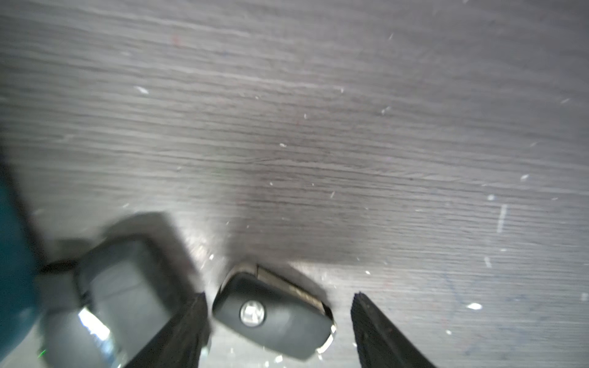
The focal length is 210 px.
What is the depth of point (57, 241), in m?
0.103
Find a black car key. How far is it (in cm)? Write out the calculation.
Pixel: (260, 305)
Edges: (221, 284), (330, 344)
Apparent size = √((330 − 221)² + (344 − 284)²) = 124 px
Physical size ≈ 6.5 cm
Distance = focal length × physical size / apparent size = 210 × 6.5 / 124 = 11.0 cm
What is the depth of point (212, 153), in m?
0.101
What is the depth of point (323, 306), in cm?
11.6
